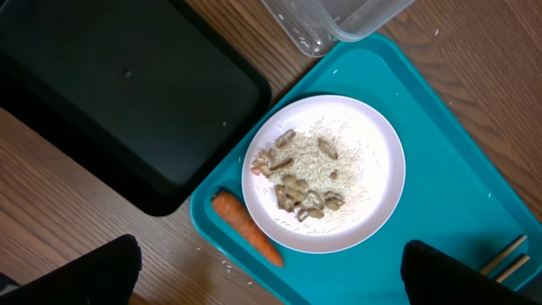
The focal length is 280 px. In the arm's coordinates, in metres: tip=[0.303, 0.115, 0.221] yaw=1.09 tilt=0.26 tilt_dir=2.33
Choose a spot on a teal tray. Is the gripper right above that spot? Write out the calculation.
Teal tray: at (461, 212)
Going straight down, the gripper lands at: (254, 144)
Error right in the image: about 0.268 m
Error up in the image: about -0.092 m
Image right, in the arm's axes = (cos(yaw), sin(yaw)) = (cos(1.09), sin(1.09)) = (0.462, 0.887)
Image up, in the arm's axes = (-sin(yaw), cos(yaw)) = (-0.887, 0.462)
Move = error right * image right + error up * image up = 0.268 * (0.462, 0.887) + (-0.092) * (-0.887, 0.462) = (0.205, 0.195) m
Goal = tip + move = (0.303, 0.115) + (0.205, 0.195) = (0.508, 0.310) m
Distance to move = sqrt(0.205^2 + 0.195^2) = 0.283 m
Lined up (within 0.02 m)? 0.283 >= 0.02, so no
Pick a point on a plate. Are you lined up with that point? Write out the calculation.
Plate: at (337, 114)
Going straight down, the gripper lands at: (254, 144)
Error right in the image: about 0.093 m
Error up in the image: about 0.032 m
Image right, in the arm's axes = (cos(yaw), sin(yaw)) = (cos(1.09), sin(1.09)) = (0.462, 0.887)
Image up, in the arm's axes = (-sin(yaw), cos(yaw)) = (-0.887, 0.462)
Move = error right * image right + error up * image up = 0.093 * (0.462, 0.887) + 0.032 * (-0.887, 0.462) = (0.015, 0.097) m
Goal = tip + move = (0.303, 0.115) + (0.015, 0.097) = (0.318, 0.212) m
Distance to move = sqrt(0.015^2 + 0.097^2) = 0.098 m
Lined up (within 0.02 m)? 0.098 >= 0.02, so no
